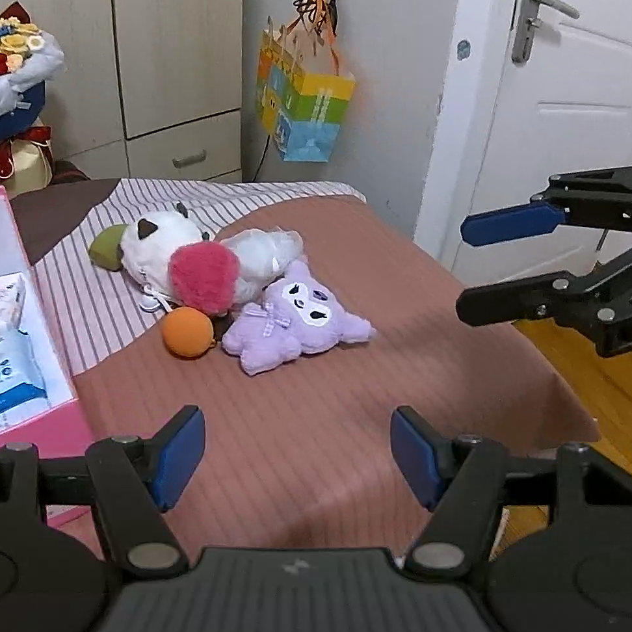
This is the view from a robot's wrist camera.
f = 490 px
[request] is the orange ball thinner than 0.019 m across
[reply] Nope
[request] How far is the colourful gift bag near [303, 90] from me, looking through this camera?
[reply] Approximately 0.833 m.
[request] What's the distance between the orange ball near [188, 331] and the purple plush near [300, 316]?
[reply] Estimated: 0.090 m.
